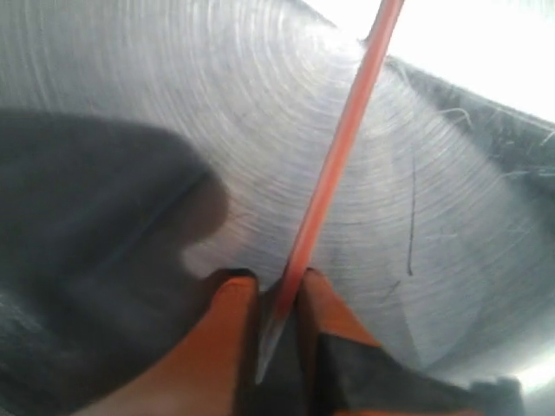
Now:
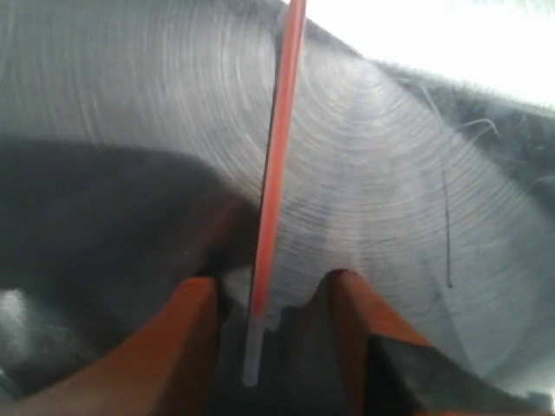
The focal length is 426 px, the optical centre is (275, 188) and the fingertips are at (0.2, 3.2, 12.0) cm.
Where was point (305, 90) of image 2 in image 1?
[280, 58]
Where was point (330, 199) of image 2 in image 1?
[298, 178]
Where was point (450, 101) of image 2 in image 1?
[427, 87]
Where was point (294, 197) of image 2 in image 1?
[261, 173]
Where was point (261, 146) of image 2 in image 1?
[230, 117]
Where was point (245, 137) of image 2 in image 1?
[213, 105]
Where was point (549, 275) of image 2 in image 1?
[505, 268]
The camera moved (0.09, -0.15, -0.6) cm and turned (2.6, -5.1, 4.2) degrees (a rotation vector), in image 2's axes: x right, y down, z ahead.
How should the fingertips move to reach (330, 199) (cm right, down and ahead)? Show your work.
Match in image 1: (298, 178)
Lens distortion: small
Without the rotation = (298, 178) rotated by (-2.6, 5.1, -4.2) degrees = (336, 194)
Shift in x = 336 - 330 = 6 px, too small to triangulate
Estimated depth ≈ 11.9 cm
Right of the camera = (x - centre x) * depth / focal length = (330 - 275) * 11.9 / 426 = 1.5 cm
Down from the camera = (y - centre y) * depth / focal length = (199 - 188) * 11.9 / 426 = 0.3 cm
Offset = (right, down, depth) - fingertips = (1.5, 0.3, 11.9) - (0.2, 3.2, 12.0) = (1.3, -2.9, -0.1) cm
Would closing now pinch that exact spot? no
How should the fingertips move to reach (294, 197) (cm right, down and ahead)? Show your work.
Match in image 1: (261, 173)
Lens distortion: small
Without the rotation = (261, 173) rotated by (-2.6, 5.1, -4.2) degrees = (299, 192)
Shift in x = 299 - 294 = 5 px, too small to triangulate
Estimated depth ≈ 11.9 cm
Right of the camera = (x - centre x) * depth / focal length = (294 - 275) * 11.9 / 426 = 0.5 cm
Down from the camera = (y - centre y) * depth / focal length = (197 - 188) * 11.9 / 426 = 0.3 cm
Offset = (right, down, depth) - fingertips = (0.5, 0.3, 11.9) - (0.2, 3.2, 12.0) = (0.3, -2.9, -0.1) cm
Would closing now pinch that exact spot? no
